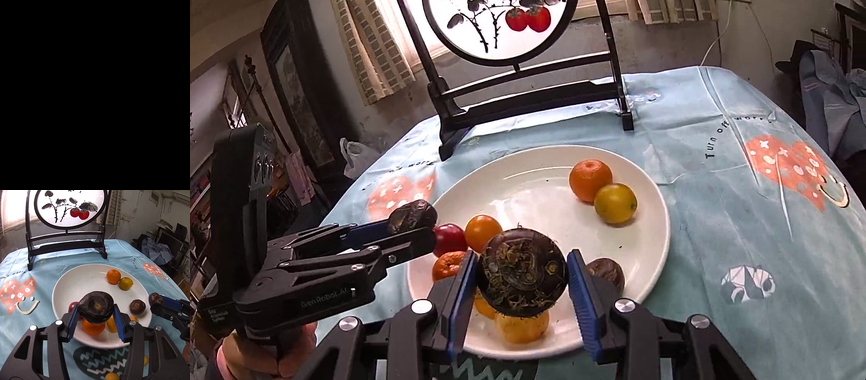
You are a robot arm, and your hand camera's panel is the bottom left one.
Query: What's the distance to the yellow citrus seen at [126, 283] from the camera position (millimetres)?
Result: approximately 253 millimetres
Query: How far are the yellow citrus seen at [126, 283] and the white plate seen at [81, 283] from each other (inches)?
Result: approximately 5.2 inches
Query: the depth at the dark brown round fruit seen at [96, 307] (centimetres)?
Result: approximately 10.7 centimetres
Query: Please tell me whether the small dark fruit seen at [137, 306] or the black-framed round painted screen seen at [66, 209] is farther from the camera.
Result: the black-framed round painted screen
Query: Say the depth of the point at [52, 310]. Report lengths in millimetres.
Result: approximately 194 millimetres
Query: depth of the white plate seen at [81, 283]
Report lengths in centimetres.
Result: approximately 26.3 centimetres
